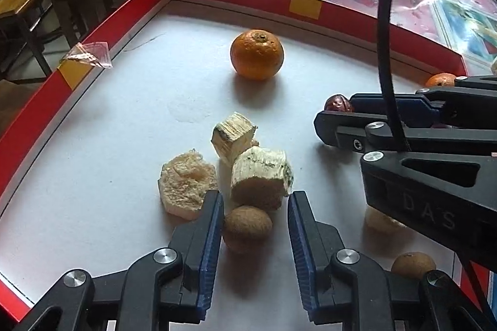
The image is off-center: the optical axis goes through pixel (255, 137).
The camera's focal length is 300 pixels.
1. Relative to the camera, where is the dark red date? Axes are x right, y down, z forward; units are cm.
(4.7, -1.5, 16.6)
